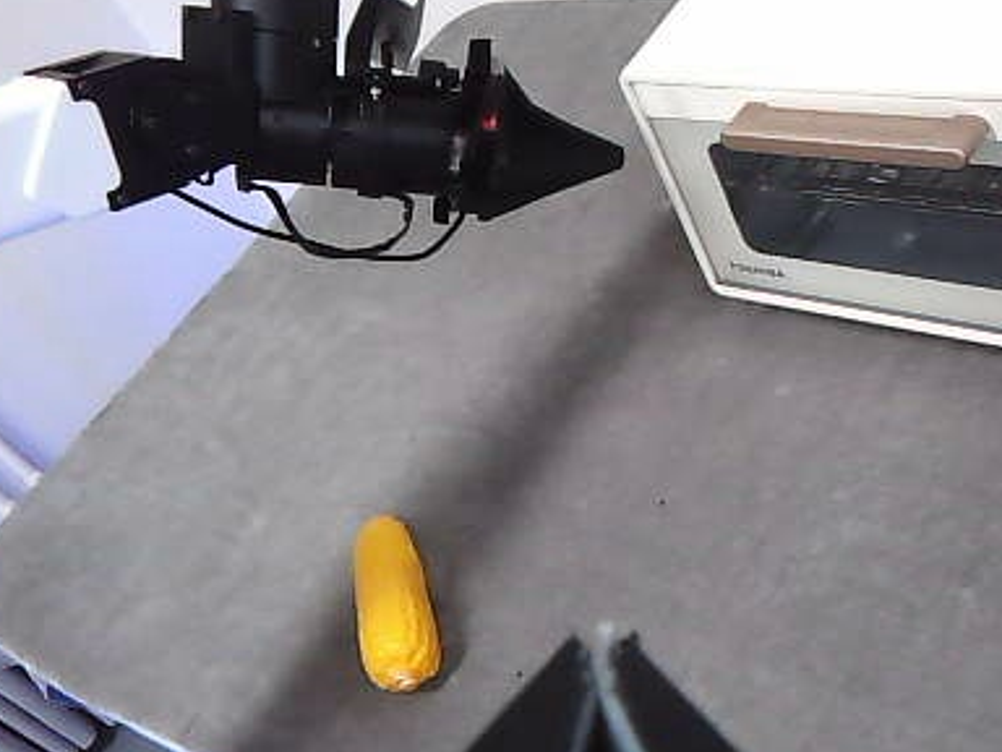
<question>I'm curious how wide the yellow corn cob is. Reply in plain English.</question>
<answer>I'd say 4.3 centimeters.</answer>
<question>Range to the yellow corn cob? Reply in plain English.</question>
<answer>That's 70.4 centimeters.</answer>
